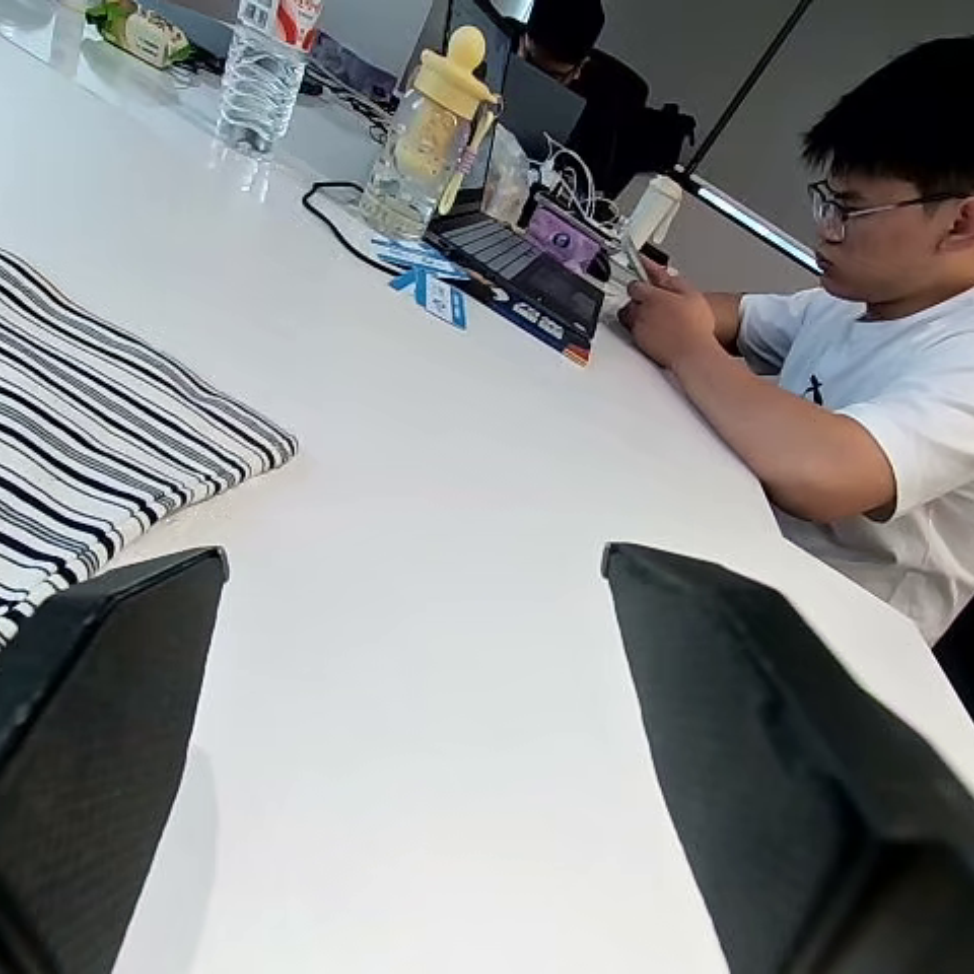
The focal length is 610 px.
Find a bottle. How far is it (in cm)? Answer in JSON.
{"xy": [274, 31], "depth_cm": 55.0}
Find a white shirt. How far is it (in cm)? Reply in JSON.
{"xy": [960, 386], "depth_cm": 58.1}
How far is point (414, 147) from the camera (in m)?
0.59
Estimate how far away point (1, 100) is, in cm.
43.1
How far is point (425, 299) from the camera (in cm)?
53.7
